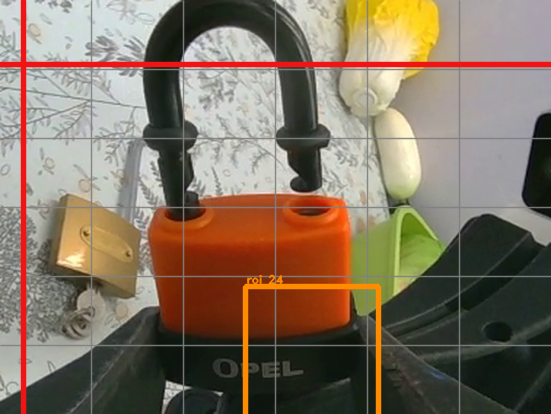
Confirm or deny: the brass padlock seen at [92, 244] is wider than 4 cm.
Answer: Yes.
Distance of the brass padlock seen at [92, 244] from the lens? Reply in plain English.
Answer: Looking through the camera, the brass padlock seen at [92, 244] is about 32.3 cm away.
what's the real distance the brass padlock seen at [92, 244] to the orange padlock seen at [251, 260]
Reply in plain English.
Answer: The brass padlock seen at [92, 244] and the orange padlock seen at [251, 260] sit about 22.7 cm from each other.
